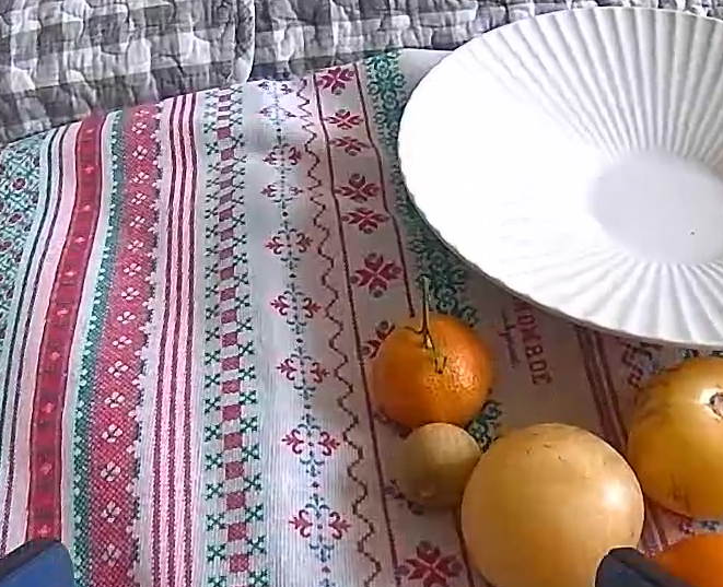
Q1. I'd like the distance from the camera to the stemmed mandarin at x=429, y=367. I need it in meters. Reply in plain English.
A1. From the viewpoint of this photo, the stemmed mandarin at x=429, y=367 is 0.248 metres away.

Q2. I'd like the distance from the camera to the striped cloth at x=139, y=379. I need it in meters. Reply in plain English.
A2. From the viewpoint of this photo, the striped cloth at x=139, y=379 is 0.281 metres away.

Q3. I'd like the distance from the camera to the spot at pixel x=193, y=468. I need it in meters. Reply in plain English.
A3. From the viewpoint of this photo, the spot at pixel x=193, y=468 is 0.256 metres away.

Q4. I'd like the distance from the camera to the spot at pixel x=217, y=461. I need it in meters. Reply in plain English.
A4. From the viewpoint of this photo, the spot at pixel x=217, y=461 is 0.257 metres away.

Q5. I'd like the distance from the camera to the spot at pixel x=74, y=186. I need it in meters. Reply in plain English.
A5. From the viewpoint of this photo, the spot at pixel x=74, y=186 is 0.373 metres away.

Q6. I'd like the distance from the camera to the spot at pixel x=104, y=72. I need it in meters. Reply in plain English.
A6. From the viewpoint of this photo, the spot at pixel x=104, y=72 is 0.397 metres away.

